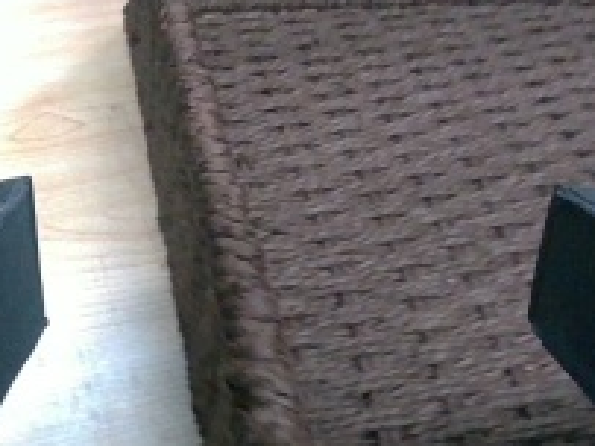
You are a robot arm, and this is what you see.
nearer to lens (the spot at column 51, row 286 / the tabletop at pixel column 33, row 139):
The spot at column 51, row 286.
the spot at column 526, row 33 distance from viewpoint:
331 millimeters.
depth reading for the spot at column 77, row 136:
261 millimeters.
